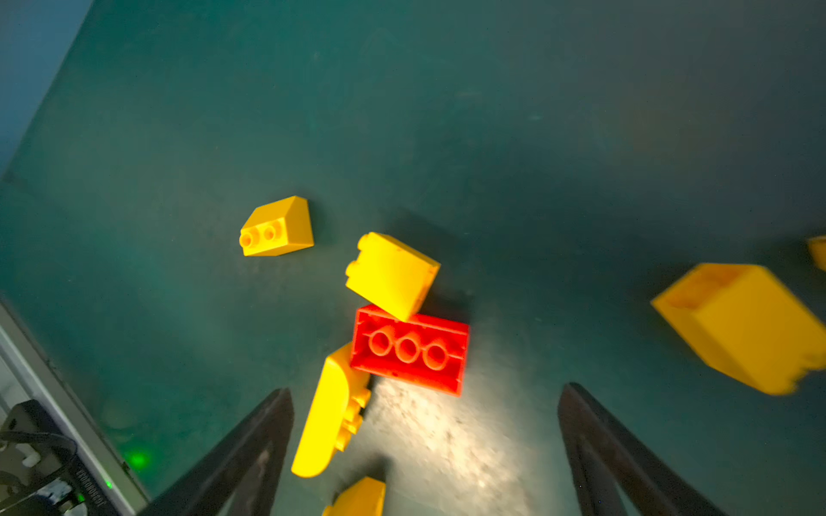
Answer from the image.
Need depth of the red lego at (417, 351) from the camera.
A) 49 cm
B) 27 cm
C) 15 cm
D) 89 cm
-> C) 15 cm
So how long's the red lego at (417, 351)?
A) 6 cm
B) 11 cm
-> A) 6 cm
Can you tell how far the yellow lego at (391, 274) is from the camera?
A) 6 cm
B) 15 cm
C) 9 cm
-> B) 15 cm
